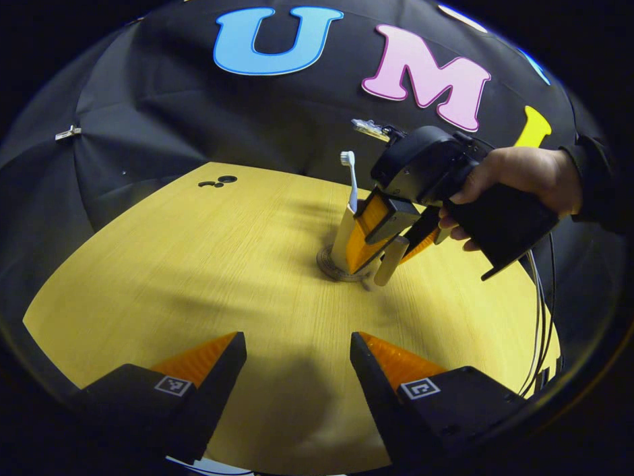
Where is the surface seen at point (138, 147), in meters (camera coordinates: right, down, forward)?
(-0.518, -0.314, 0.418)

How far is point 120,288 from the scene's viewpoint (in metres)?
0.196

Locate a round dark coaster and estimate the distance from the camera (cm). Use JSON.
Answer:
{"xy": [328, 263], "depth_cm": 32.8}

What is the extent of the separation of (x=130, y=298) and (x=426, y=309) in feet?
1.414

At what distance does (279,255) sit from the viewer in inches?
13.17

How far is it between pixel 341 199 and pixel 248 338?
1.455 feet

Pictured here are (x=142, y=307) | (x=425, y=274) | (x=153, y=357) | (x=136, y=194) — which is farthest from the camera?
(x=136, y=194)

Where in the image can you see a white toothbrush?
(351, 180)

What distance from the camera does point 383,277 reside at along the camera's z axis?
0.264m

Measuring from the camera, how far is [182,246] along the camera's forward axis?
29.7cm

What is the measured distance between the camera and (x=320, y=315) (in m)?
0.257

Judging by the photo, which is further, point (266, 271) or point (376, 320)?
point (266, 271)

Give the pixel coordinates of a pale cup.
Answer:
(343, 229)

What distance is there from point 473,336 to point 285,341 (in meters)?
0.303

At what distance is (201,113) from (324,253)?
1.800 feet

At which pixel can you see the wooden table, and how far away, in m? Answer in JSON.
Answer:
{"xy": [174, 263], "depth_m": 0.264}

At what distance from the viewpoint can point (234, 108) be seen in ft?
1.479

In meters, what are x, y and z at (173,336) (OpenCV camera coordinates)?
(-0.160, 0.125, 0.180)

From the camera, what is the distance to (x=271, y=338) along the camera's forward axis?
0.215 meters

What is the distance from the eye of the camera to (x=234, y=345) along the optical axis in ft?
0.392

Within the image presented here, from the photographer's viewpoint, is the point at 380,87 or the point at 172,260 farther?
the point at 380,87
